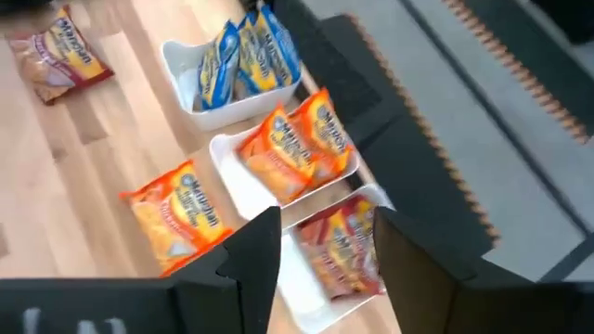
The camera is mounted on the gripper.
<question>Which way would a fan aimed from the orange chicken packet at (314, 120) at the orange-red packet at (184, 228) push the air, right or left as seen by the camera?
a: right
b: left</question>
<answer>b: left</answer>
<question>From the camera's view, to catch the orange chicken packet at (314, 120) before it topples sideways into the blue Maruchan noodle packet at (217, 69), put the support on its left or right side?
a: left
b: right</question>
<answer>a: left</answer>
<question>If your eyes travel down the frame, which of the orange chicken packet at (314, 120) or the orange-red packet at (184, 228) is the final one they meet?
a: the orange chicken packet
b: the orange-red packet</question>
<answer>b: the orange-red packet</answer>
